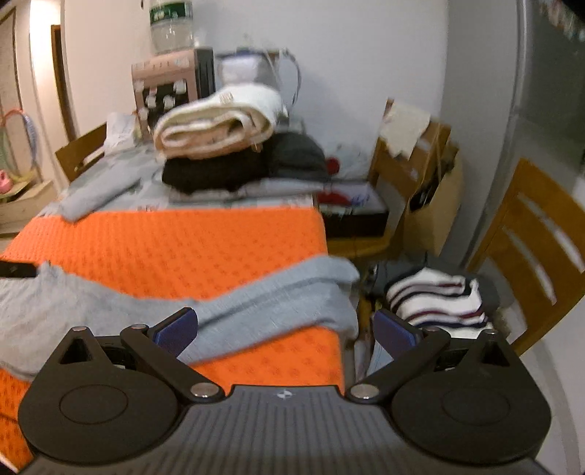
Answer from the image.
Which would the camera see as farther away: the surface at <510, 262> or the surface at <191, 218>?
The surface at <510, 262>.
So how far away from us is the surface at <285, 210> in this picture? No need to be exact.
0.49 metres.
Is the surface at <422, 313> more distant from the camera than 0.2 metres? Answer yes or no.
Yes.
